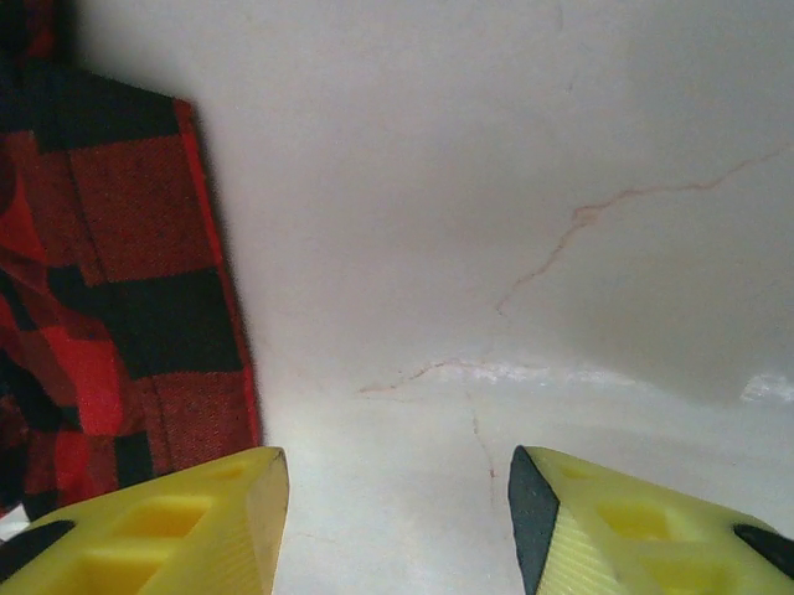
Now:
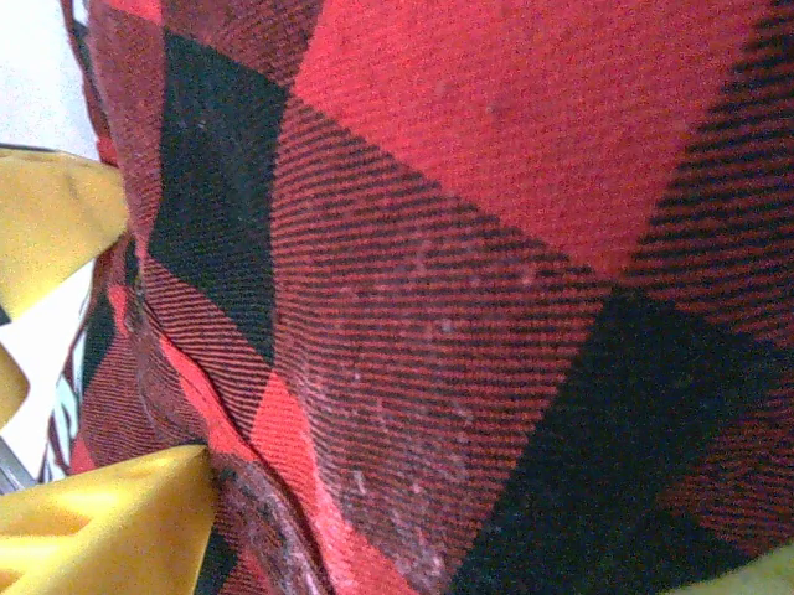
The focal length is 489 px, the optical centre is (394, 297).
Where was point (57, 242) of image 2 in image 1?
out of view
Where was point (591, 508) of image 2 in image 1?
on the gripper
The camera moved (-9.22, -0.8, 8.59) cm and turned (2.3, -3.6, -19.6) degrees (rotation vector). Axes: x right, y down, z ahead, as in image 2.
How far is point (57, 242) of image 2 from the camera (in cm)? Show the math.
Same point in image 1: out of view, so can't triangulate
Depth by eye ≈ 15.4 cm
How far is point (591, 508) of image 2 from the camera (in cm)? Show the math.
Same point in image 1: it moves with the camera, so can't triangulate
Depth by eye ≈ 5.2 cm
